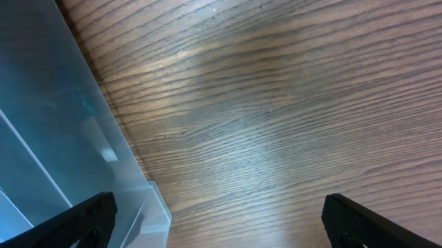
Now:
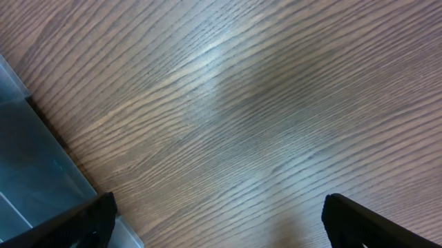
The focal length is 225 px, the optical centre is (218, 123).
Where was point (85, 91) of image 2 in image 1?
[151, 11]
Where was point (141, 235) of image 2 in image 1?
[172, 211]
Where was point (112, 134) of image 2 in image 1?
[173, 85]
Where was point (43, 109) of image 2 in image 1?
[78, 23]
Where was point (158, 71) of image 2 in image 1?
[277, 8]
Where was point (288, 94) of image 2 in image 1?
[441, 85]
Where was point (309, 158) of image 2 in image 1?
[418, 167]
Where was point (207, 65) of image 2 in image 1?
[353, 18]
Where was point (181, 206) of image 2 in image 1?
[235, 190]
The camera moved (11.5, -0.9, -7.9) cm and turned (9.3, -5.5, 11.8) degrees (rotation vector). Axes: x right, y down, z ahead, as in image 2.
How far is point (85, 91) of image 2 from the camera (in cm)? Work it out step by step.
Same point in image 1: (151, 11)
Lens distortion: small
With the camera's turn undone = (151, 11) rotated by (-9.3, 5.5, -11.8) degrees = (161, 68)
Disparity in x = 161 − 85 = 76 px
Pixels from centre = 161 − 218 = -57 px
Depth = (focal length × move right − pixels from centre × move ahead) / disparity = (225 × 11.5 − (-57) × (-7.9)) / 76 = (2587.5 − 450.3) / 76 = 2137.2 / 76 = 28.1 cm
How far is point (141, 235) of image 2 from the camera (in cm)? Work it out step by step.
Same point in image 1: (172, 211)
Lens distortion: small
With the camera's turn undone = (172, 211) rotated by (-9.3, 5.5, -11.8) degrees = (215, 261)
Disparity in x = 215 − 141 = 74 px
Pixels from centre = 215 − 218 = -3 px
Depth = (focal length × move right − pixels from centre × move ahead) / disparity = (225 × 11.5 − (-3) × (-7.9)) / 74 = (2587.5 − 23.7) / 74 = 2563.8 / 74 = 34.6 cm
